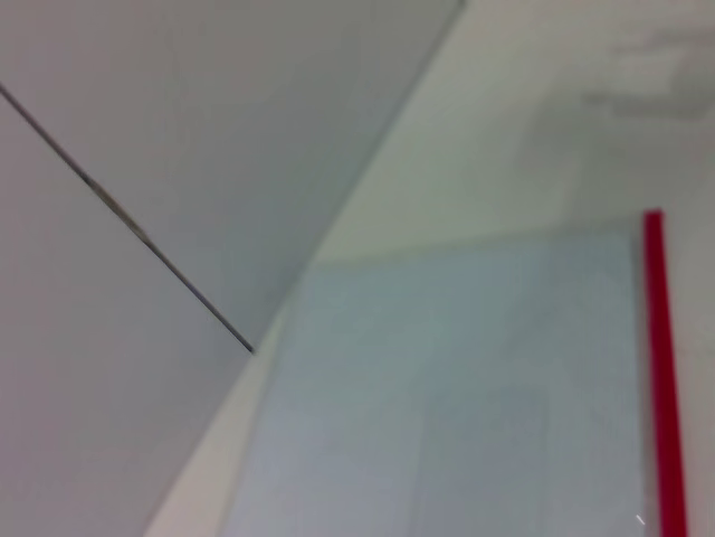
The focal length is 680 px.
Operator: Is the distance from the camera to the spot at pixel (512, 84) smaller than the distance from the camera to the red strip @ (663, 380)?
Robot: No
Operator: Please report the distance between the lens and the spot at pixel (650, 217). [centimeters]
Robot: 38.3 cm
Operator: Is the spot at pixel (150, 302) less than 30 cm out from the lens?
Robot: No
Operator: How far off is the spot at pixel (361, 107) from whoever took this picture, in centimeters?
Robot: 52.1 cm
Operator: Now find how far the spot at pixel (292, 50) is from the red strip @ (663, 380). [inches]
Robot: 11.9 in
